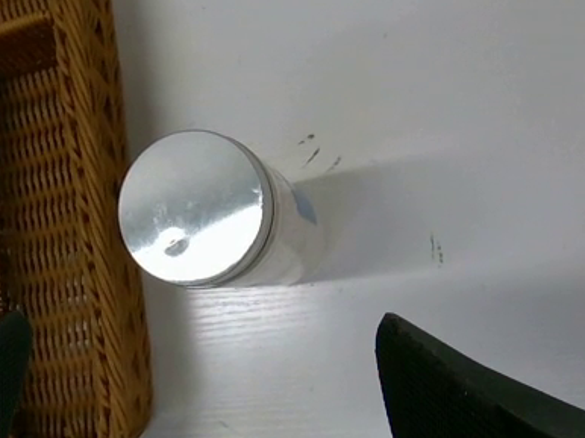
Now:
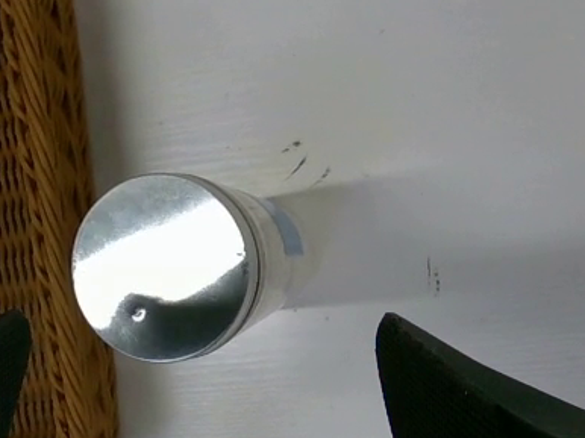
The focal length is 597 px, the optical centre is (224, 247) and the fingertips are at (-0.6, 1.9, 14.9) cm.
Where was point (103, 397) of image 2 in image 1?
[139, 366]
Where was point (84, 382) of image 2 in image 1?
[123, 345]
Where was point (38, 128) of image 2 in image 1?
[85, 122]
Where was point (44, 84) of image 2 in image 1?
[90, 87]
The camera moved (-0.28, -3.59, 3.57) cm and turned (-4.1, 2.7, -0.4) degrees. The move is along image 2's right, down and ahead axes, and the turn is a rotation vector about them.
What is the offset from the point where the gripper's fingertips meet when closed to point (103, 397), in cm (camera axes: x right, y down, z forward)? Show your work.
In image 1: (139, 366)
Lens distortion: small
With the camera's turn undone = (139, 366) rotated by (4.1, -2.7, 0.4) degrees = (111, 322)
Shift in y = 322 - 397 = -75 px
Pixels from centre = 322 - 247 = 75 px
Depth = (focal length × move down - pixels from centre × move ahead) / shift = (597 × (-3.59) - 75 × 3.57) / (-75) = (-2143.23 - 267.75) / (-75) = -2410.98 / (-75) = 32.1 cm
Right of the camera = (x - centre x) × depth / focal length = (103 - 224) × 32.1 / 597 = -6.5 cm
Down from the camera = (y - centre y) × depth / focal length = (397 - 247) × 32.1 / 597 = 8.1 cm
Offset = (right, down, depth) - fingertips = (-6.5, 8.1, 32.1) - (-0.6, 1.9, 14.9) = (-5.9, 6.2, 17.2) cm
Between the fingers? no
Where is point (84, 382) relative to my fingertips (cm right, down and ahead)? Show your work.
In image 1: (123, 345)
Lens distortion: small
With the camera's turn undone = (123, 345) rotated by (4.1, -2.7, 0.4) degrees = (94, 301)
Shift in y = 301 - 382 = -81 px
Pixels from centre = 301 - 247 = 54 px
Depth = (focal length × move down - pixels from centre × move ahead) / shift = (597 × (-3.59) - 54 × 3.57) / (-81) = (-2143.23 - 192.78) / (-81) = -2336.01 / (-81) = 28.8 cm
Right of the camera = (x - centre x) × depth / focal length = (84 - 224) × 28.8 / 597 = -6.8 cm
Down from the camera = (y - centre y) × depth / focal length = (382 - 247) × 28.8 / 597 = 6.5 cm
Offset = (right, down, depth) - fingertips = (-6.8, 6.5, 28.8) - (-0.6, 1.9, 14.9) = (-6.2, 4.6, 13.9) cm
Between the fingers? no
